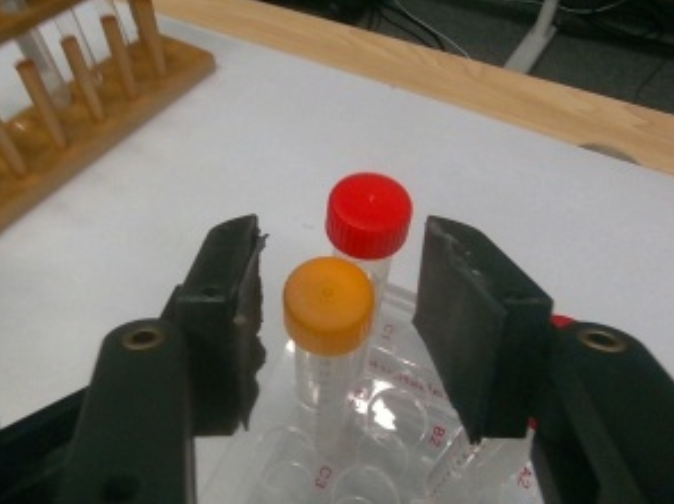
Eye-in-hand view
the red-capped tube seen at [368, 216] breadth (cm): 2.0
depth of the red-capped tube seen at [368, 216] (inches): 4.6
